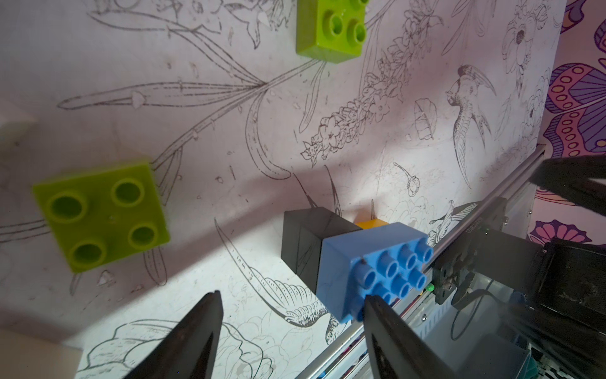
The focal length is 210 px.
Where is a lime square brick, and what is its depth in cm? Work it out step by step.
Position in the image: (102, 208)
Endpoints: (89, 172), (116, 259)
Size in the image = √((116 - 89)² + (259 - 172)²) = 91 px
Real size ≈ 3.1 cm
Depth = focal length · real size / size in the image = 210 · 3.1 / 91 = 7.2 cm
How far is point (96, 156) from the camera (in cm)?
8.5
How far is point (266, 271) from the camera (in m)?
0.141
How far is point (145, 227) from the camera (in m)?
0.081
